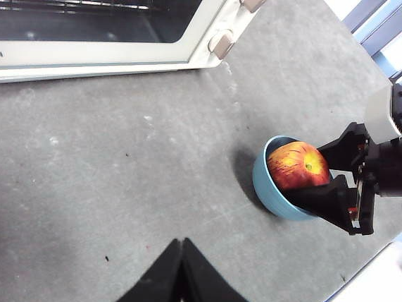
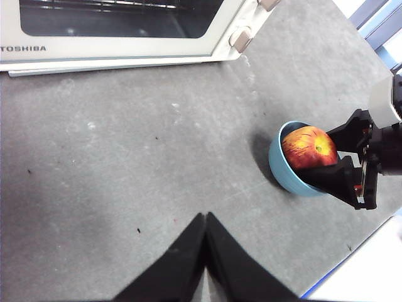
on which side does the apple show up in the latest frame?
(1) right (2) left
1
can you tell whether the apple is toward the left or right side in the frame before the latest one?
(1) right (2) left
1
